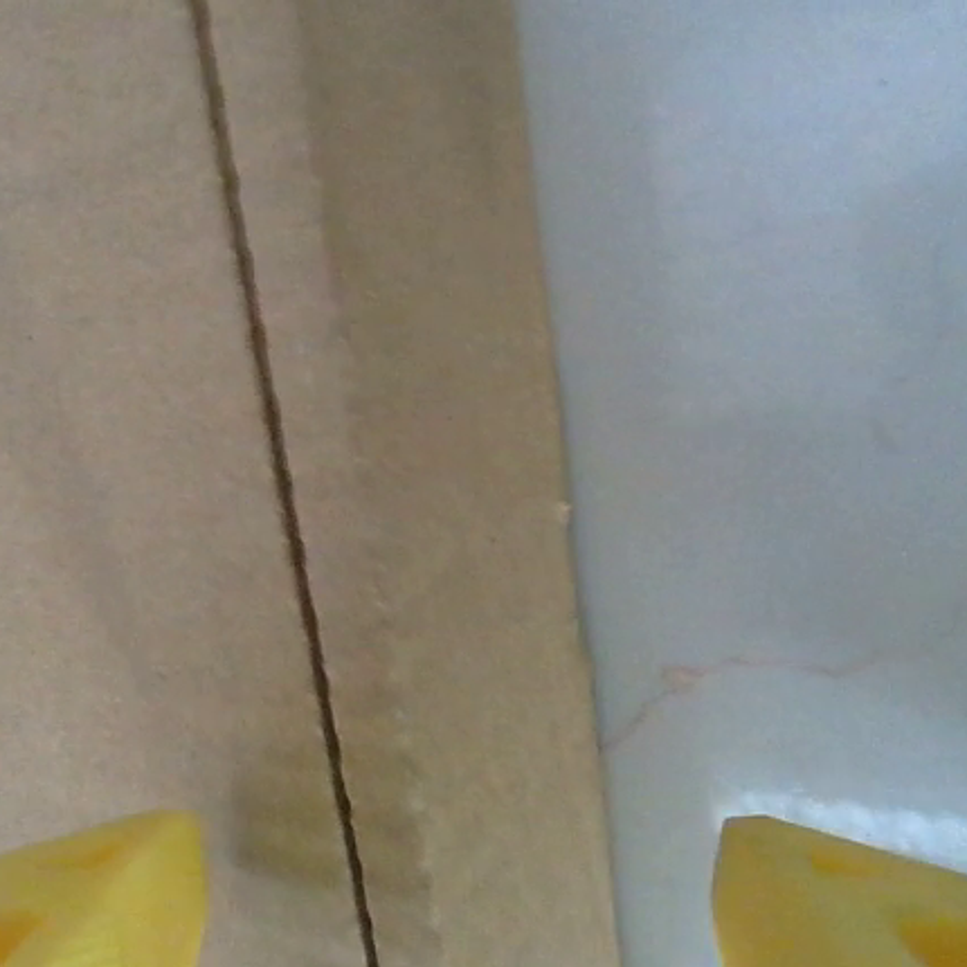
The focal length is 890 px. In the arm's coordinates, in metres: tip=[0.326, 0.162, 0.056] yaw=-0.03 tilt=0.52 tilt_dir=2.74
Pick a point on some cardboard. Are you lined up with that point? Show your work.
Cardboard: at (149, 459)
Spot straight below the gripper: (460, 855)
Gap right in the picture ≈ -0.034 m
Gap up in the picture ≈ 0.040 m
Picture right, in the arm's axes = (cos(yaw), sin(yaw)) = (cos(-0.03), sin(-0.03)) = (1.000, -0.030)
Picture up, in the arm's axes = (-sin(yaw), cos(yaw)) = (0.030, 1.000)
Move = gap right × picture right + gap up × picture up = -0.034 × (1.000, -0.030) + 0.040 × (0.030, 1.000) = (-0.033, 0.041) m
Target = tip + move = (0.326, 0.162) + (-0.033, 0.041) = (0.293, 0.203) m
Length of the move = √((-0.033)² + 0.041²) = 0.053 m
Lined up (within 0.02 m)? 0.053 ≥ 0.02, so no
